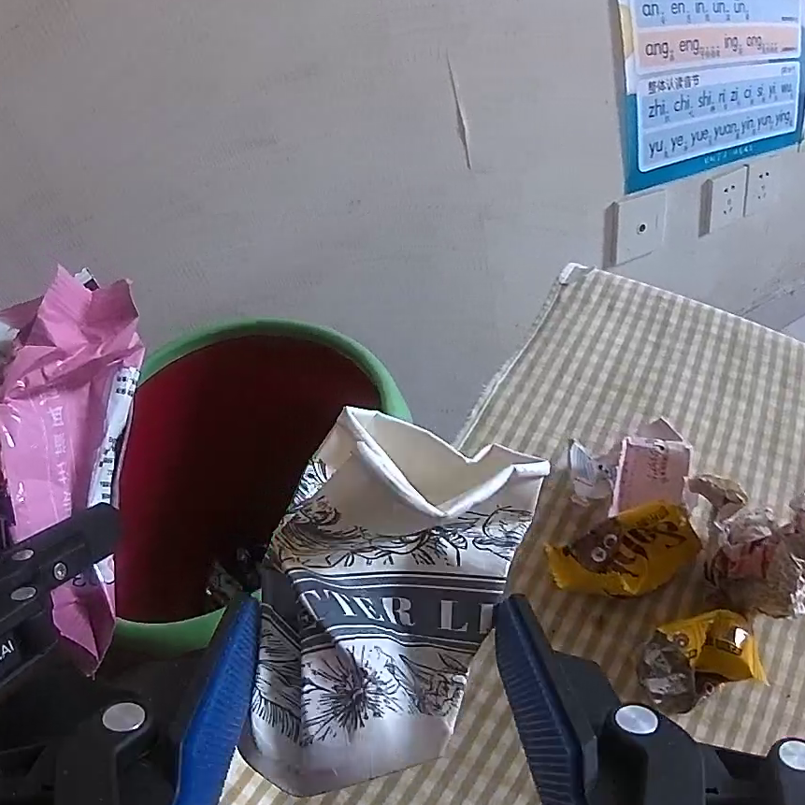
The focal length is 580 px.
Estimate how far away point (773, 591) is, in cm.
19.4
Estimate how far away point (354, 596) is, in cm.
11.8
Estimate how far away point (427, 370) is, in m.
0.631
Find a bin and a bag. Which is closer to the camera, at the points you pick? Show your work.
Bin: at (233, 409), depth ≈ 45.2 cm
Bag: at (399, 536), depth ≈ 12.7 cm
Comparison: 12.7 < 45.2
Closer to the camera: bag
